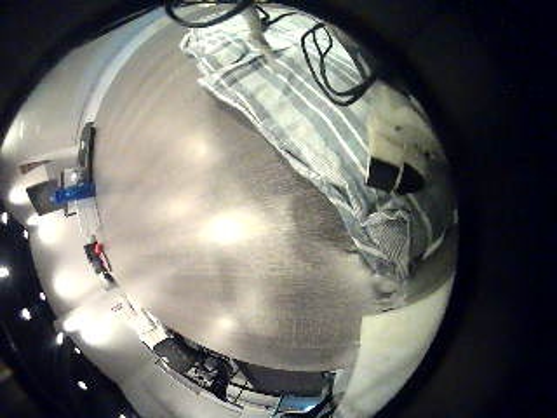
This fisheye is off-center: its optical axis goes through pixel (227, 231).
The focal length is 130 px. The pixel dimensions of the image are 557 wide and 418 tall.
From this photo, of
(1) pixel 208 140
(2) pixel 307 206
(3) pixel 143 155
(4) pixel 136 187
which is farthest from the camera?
(4) pixel 136 187

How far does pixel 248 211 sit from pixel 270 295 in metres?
0.09

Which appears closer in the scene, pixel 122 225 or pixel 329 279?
pixel 329 279

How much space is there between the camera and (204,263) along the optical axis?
163 millimetres

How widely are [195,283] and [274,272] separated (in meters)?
0.12

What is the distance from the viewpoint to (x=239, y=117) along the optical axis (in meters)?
0.09

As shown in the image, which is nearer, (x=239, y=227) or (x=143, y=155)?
(x=239, y=227)

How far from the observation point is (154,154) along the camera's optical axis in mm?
156

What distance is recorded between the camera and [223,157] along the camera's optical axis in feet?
0.36

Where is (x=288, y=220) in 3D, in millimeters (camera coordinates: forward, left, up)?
(100, -50, 9)

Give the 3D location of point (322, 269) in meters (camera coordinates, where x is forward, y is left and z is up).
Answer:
(0.095, -0.083, -0.032)

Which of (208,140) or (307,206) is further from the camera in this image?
(208,140)

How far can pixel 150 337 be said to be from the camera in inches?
54.26

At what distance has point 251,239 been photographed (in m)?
0.12

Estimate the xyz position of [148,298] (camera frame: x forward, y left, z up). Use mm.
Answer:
(343, 244, -210)

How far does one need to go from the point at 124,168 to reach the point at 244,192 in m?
0.27

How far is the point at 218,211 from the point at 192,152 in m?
0.07

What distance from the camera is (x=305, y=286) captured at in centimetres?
10.6

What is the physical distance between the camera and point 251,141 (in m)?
0.10

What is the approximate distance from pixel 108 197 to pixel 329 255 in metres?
0.52

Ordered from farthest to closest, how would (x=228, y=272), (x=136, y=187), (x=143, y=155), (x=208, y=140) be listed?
(x=136, y=187)
(x=143, y=155)
(x=228, y=272)
(x=208, y=140)

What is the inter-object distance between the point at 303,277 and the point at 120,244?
468 mm

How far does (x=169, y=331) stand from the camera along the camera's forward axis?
3.208ft
